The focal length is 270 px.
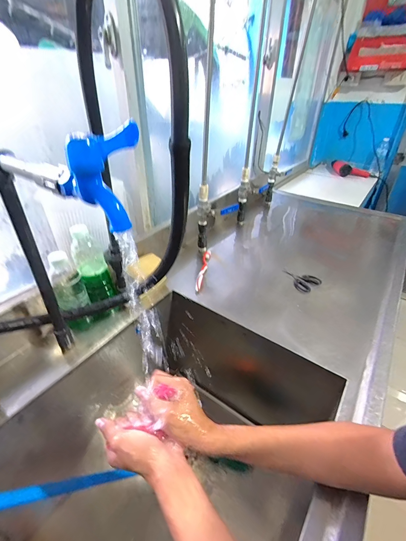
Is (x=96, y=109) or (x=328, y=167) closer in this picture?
(x=96, y=109)

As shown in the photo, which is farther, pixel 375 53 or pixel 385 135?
pixel 385 135

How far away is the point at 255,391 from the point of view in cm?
77.6

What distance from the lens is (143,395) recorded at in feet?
1.241

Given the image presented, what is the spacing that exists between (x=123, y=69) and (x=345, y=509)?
86.8 cm

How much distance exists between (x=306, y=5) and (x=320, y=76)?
1.101 feet

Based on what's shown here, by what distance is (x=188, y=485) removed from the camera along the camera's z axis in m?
0.314

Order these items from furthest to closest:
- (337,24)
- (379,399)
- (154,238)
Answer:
1. (337,24)
2. (154,238)
3. (379,399)

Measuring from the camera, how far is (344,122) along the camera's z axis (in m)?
1.708

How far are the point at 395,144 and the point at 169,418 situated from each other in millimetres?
1948

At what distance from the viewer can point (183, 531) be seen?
0.909ft

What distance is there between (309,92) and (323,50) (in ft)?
0.670

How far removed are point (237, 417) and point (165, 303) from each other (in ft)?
1.269

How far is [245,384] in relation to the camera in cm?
79.0

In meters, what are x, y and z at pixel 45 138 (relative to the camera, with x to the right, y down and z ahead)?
(-0.325, -0.273, 0.550)

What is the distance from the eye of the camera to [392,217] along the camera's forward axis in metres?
1.022

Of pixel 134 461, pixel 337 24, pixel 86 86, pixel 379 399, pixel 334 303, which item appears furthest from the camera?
pixel 337 24

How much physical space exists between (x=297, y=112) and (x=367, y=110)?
0.576 m

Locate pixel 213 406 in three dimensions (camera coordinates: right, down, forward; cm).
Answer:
(2.9, 38.6, 75.5)

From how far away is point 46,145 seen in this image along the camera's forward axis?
55.7cm

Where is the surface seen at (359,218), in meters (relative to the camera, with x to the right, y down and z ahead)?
(0.642, -0.215, 1.096)

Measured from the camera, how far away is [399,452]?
307 millimetres
